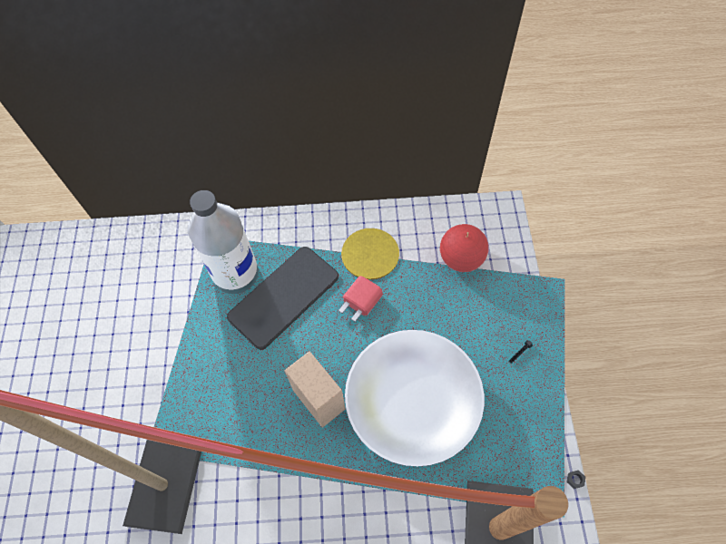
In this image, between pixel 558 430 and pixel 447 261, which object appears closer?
pixel 558 430

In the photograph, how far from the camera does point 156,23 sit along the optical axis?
903 millimetres

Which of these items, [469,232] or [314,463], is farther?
[469,232]

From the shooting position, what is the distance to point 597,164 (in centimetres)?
180.5

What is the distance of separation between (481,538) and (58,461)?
54.1 centimetres

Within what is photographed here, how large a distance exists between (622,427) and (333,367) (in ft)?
3.060

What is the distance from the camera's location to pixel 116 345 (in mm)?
859

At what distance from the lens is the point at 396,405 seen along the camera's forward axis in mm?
805

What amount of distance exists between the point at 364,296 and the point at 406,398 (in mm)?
151

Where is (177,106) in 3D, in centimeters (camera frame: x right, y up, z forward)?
(-32.1, 28.7, 105.8)

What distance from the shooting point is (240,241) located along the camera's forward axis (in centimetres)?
79.7

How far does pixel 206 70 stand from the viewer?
38.97 inches

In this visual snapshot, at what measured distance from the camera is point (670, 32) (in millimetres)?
2048

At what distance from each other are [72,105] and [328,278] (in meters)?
0.555

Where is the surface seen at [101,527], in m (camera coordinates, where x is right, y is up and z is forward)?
(-0.322, -0.314, 0.750)

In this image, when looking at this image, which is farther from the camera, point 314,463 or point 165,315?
point 165,315

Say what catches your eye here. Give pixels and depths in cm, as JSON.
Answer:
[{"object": "bottle", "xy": [221, 244], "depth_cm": 77.1}, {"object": "nut", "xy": [579, 475], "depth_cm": 75.9}]

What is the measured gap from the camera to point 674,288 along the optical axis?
1614mm
